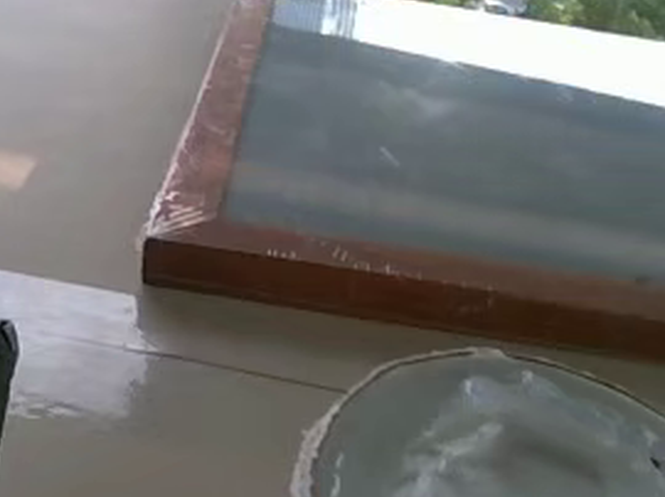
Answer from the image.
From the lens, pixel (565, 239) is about 12.0 inches away.
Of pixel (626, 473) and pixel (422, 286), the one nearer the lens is pixel (626, 473).
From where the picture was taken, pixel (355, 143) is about 13.7 inches away.
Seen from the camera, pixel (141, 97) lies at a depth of 15.5 inches.
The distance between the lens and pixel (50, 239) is 11.2 inches.
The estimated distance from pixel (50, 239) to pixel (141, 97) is 4.8 inches.
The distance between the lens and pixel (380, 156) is 13.5 inches.
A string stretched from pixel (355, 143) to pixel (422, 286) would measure 3.6 inches.
